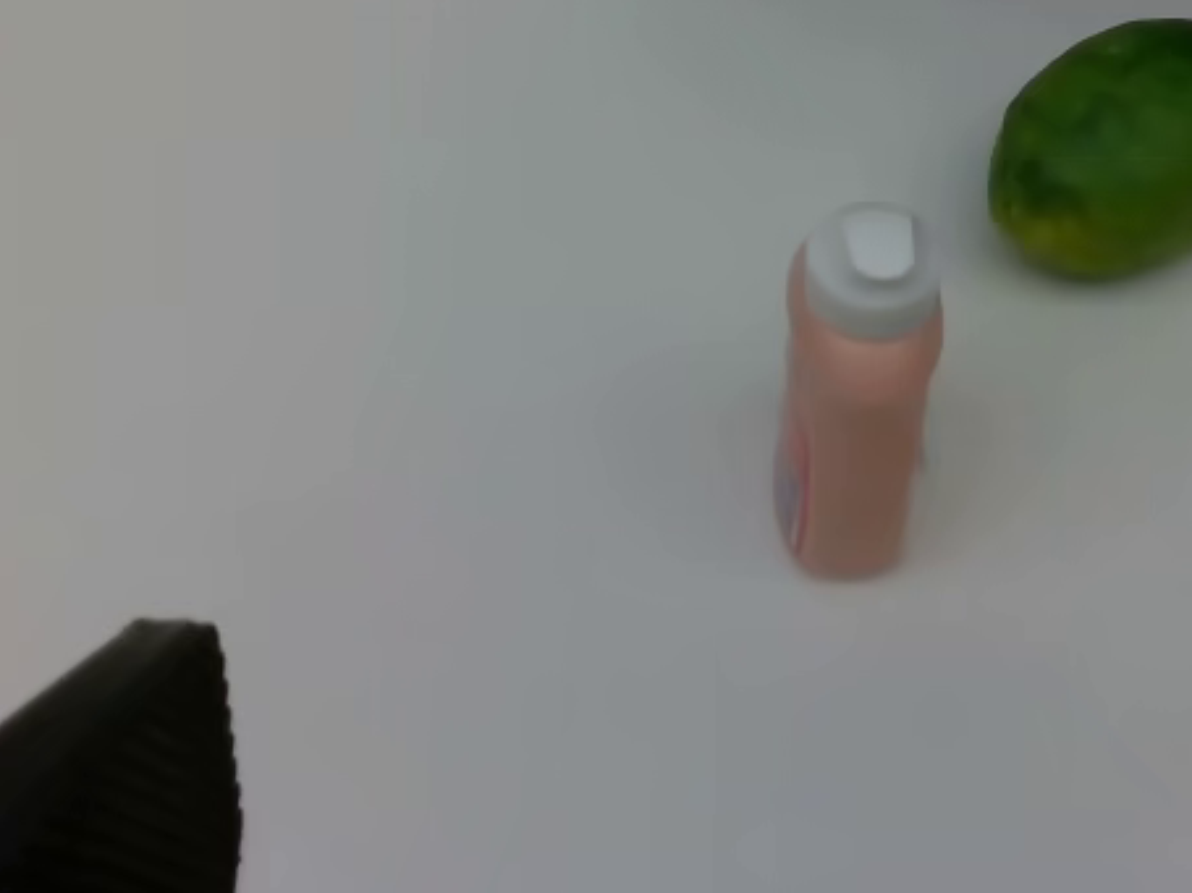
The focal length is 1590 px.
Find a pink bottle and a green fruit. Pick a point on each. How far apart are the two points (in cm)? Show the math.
Pink bottle: pixel (857, 399), depth ≈ 33.0 cm
Green fruit: pixel (1130, 147), depth ≈ 40.9 cm
Offset in the image plane ≈ 9.7 cm
Depth offset = 40.9 − 33.0 = 7.9 cm
Total distance = √(offset in the image plane² + depth offset²) = √(9.7² + 7.9²) = 12.5 cm
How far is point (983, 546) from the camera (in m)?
0.404
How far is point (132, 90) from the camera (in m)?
0.502
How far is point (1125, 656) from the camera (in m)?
0.386
